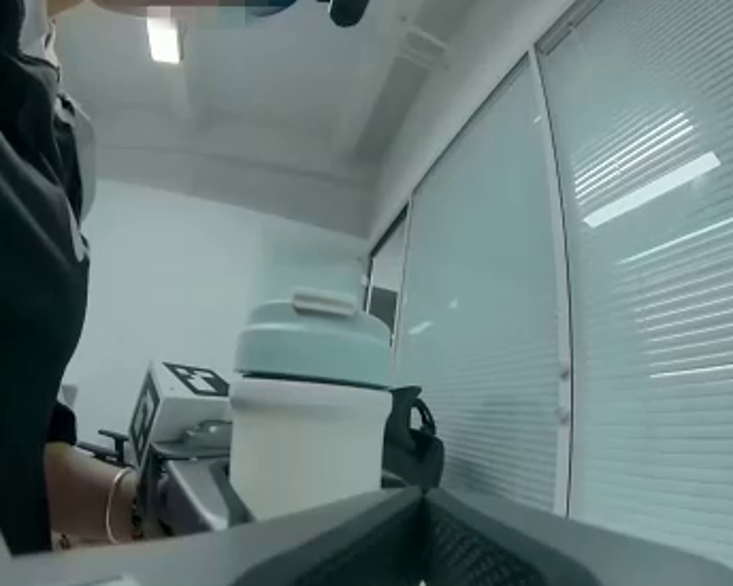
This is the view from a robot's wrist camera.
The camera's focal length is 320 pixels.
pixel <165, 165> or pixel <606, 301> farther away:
pixel <165, 165>
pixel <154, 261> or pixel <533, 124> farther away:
pixel <154, 261>
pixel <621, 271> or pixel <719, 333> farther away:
pixel <621, 271>
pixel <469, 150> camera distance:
132 centimeters
